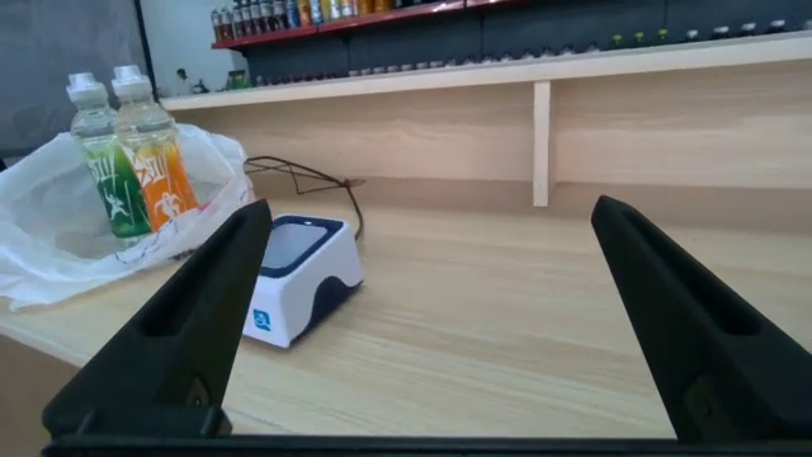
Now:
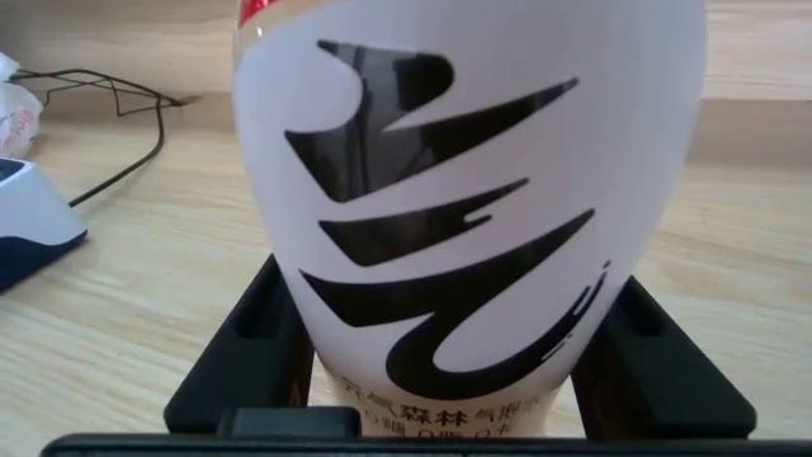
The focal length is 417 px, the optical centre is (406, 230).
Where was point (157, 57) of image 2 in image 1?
[331, 148]
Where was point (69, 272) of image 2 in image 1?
[367, 309]
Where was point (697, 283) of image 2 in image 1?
out of view
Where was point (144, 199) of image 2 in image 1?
[384, 258]
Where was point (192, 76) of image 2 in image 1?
[358, 164]
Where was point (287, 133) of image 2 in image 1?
out of view
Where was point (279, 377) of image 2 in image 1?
on the gripper
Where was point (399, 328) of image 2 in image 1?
out of view
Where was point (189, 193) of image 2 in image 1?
[424, 253]
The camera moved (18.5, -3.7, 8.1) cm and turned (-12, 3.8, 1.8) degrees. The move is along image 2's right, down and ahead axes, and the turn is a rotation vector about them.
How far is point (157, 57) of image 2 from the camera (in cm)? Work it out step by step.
Match in image 1: (331, 148)
Lens distortion: small
With the camera's turn undone = (331, 148) rotated by (12, -3.8, -1.8) degrees = (292, 53)
Parallax in x = 292 - 157 = 135 px
Pixels from centre = 292 - 406 = -114 px
Depth = (focal length * move right - pixels from centre * move ahead) / parallax = (417 * 18.5 - (-114) * 8.1) / 135 = (7714.5 - (-923.4)) / 135 = 8637.9 / 135 = 64.0 cm
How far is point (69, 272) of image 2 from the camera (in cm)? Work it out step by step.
Match in image 1: (367, 309)
Lens distortion: small
With the camera's turn undone = (367, 309) rotated by (12, -3.8, -1.8) degrees = (341, 223)
Parallax in x = 341 - 69 = 272 px
Pixels from centre = 341 - 406 = -65 px
Depth = (focal length * move right - pixels from centre * move ahead) / parallax = (417 * 18.5 - (-65) * 8.1) / 272 = (7714.5 - (-526.5)) / 272 = 8241 / 272 = 30.3 cm
